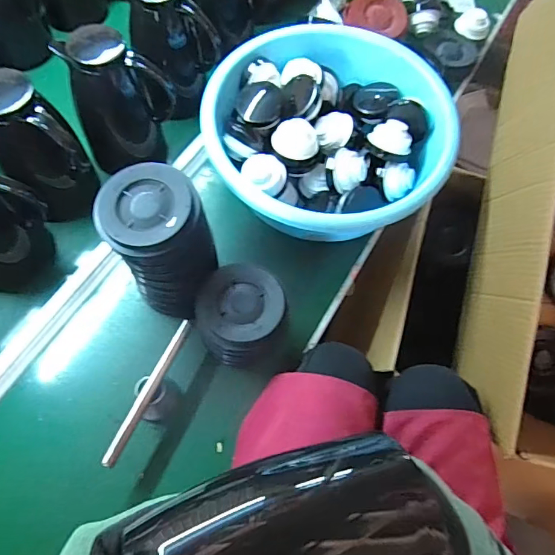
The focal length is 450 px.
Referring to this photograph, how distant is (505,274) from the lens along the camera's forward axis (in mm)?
625

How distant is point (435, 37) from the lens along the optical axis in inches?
37.53

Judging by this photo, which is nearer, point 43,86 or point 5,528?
point 5,528

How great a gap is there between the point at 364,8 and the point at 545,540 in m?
1.037

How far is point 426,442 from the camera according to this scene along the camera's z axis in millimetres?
534

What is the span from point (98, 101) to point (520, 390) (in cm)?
69.9

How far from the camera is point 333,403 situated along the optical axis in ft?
1.867

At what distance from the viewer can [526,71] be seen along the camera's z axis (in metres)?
0.665

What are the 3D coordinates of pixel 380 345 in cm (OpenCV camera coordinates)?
(17.0, 11.3, 74.0)

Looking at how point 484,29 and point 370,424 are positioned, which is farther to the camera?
point 484,29

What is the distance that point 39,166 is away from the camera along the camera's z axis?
2.147 ft

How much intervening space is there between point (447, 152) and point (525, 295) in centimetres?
23.6

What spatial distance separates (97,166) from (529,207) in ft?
2.198

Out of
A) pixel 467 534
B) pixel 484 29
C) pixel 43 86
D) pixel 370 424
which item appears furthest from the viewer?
pixel 484 29

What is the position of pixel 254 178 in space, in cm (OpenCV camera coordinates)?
(-3.6, -15.3, 69.5)

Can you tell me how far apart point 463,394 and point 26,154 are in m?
0.684

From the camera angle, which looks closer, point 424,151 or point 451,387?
point 451,387

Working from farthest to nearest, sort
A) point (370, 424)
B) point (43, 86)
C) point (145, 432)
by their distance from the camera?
point (43, 86), point (145, 432), point (370, 424)

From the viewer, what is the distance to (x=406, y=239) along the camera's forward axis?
82.8cm

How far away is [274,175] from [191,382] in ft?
1.093

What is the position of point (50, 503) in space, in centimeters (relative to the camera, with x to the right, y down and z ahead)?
(-29.2, 29.0, 57.7)

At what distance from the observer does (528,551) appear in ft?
2.539

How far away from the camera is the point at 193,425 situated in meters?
0.628
